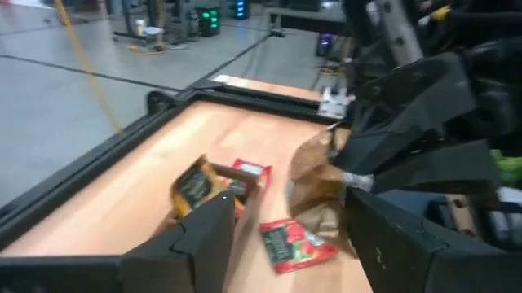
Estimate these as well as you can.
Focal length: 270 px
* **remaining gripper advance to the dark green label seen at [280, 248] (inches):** 5.7
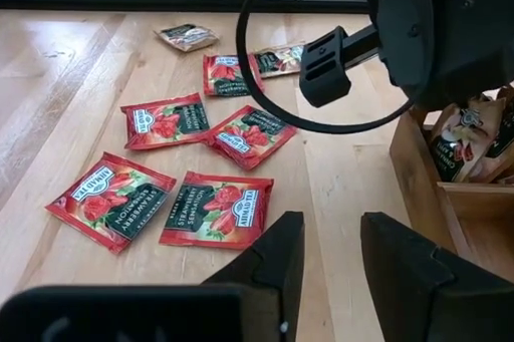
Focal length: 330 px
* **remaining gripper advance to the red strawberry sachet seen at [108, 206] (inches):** 4.5
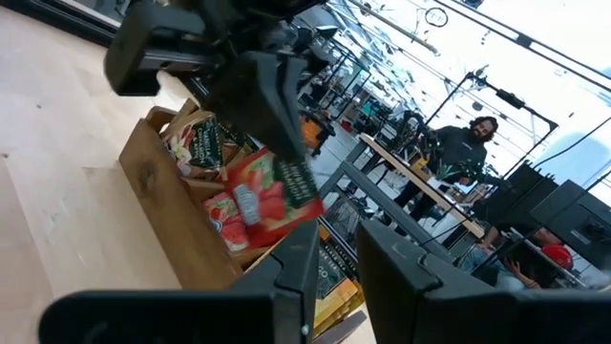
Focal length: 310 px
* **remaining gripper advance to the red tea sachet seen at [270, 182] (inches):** 4.6
